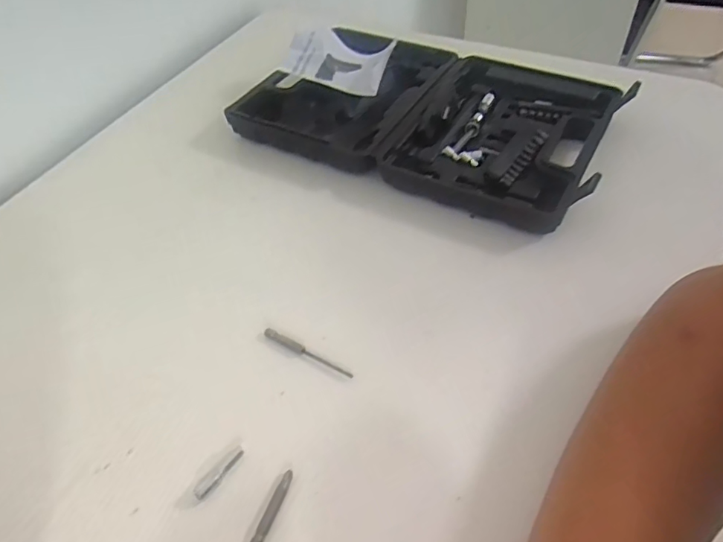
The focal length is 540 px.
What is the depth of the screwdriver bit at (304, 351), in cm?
38.1
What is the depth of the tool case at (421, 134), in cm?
54.8
